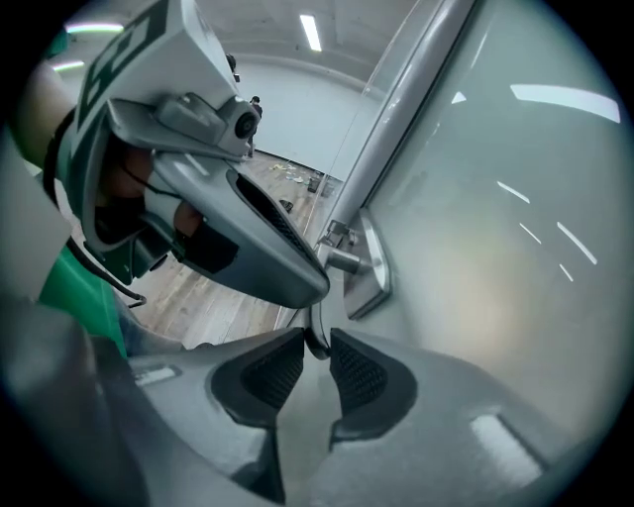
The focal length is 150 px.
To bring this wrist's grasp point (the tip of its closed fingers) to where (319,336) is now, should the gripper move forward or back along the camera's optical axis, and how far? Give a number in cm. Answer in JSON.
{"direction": "back", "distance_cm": 2.4}

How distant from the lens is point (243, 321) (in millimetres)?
926

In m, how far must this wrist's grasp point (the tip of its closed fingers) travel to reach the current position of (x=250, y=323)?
1.039

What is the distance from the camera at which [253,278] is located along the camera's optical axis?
0.288ft

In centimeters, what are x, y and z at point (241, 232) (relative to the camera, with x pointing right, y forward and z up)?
(-4.3, 7.7, 1.2)

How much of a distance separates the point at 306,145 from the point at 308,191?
59.70 inches

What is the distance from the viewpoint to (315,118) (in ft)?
9.178

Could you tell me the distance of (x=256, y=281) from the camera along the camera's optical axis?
0.089 m

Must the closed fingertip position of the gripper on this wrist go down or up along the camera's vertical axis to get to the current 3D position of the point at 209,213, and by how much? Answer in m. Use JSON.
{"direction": "up", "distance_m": 0.075}

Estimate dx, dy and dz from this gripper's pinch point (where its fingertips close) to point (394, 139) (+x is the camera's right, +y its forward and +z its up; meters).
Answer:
(0.116, 0.064, 0.217)

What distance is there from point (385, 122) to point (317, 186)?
315.0 cm

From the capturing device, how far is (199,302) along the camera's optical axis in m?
0.917

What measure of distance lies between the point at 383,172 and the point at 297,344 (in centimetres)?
24.8

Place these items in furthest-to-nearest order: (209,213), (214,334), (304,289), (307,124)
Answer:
(307,124)
(214,334)
(304,289)
(209,213)

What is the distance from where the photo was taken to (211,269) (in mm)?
81

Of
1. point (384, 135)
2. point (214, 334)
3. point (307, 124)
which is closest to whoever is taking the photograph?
point (384, 135)

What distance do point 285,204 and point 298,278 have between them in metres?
2.149

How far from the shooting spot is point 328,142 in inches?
124.10

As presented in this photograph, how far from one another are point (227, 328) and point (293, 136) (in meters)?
4.030

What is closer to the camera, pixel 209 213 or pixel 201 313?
pixel 209 213

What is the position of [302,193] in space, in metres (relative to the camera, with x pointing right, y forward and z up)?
(-0.301, 2.681, 1.121)

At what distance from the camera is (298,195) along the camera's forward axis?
2.575m

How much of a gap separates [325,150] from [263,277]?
4.112 meters

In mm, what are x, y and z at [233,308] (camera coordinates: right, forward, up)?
(-616, 963, -397)

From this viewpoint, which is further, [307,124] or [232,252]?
[307,124]

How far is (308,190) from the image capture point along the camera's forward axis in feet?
9.364

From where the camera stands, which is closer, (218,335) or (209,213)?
(209,213)
